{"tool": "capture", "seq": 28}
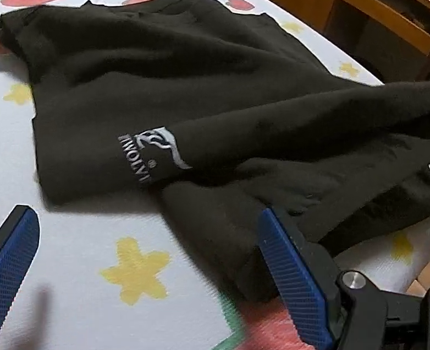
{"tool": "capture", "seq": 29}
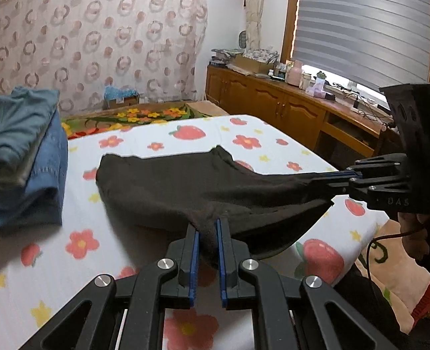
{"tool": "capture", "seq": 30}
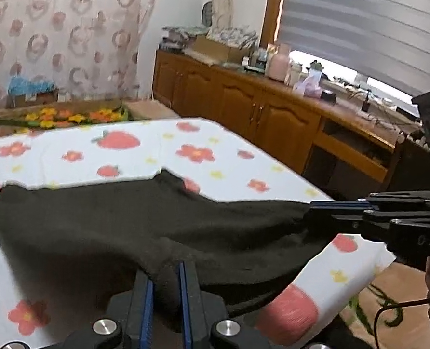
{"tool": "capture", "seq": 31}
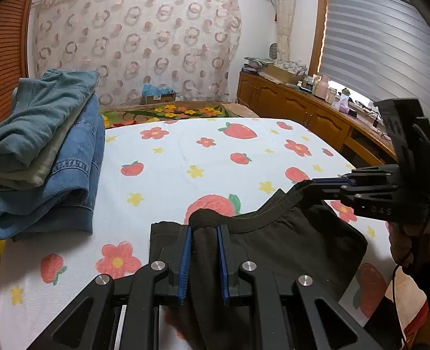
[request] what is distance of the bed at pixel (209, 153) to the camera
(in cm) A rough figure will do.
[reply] approx. 30 cm
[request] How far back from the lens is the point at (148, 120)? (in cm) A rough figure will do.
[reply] approx. 100 cm
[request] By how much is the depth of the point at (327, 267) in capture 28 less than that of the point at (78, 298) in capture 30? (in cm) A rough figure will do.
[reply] 12 cm
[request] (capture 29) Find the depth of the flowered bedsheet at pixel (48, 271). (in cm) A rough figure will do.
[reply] approx. 15 cm
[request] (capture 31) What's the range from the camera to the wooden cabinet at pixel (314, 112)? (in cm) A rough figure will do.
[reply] approx. 131 cm
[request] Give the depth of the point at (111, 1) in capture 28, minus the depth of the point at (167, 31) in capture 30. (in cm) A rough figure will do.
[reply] -185 cm
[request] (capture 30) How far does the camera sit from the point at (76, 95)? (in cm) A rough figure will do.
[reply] approx. 196 cm
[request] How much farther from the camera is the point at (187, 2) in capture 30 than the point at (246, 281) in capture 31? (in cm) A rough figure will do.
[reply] 213 cm
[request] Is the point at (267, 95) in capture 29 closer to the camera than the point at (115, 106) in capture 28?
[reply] no
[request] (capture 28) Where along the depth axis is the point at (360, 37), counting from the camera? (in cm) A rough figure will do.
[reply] approx. 143 cm
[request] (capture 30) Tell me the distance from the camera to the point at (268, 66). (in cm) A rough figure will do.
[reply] approx. 188 cm
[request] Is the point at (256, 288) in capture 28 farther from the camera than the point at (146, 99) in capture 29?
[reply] no
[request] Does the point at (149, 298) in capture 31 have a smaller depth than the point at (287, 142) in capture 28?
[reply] yes
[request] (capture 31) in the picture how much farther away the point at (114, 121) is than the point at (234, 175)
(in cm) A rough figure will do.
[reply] approx. 68 cm
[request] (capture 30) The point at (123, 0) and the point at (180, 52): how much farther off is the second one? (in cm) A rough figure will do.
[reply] approx. 30 cm
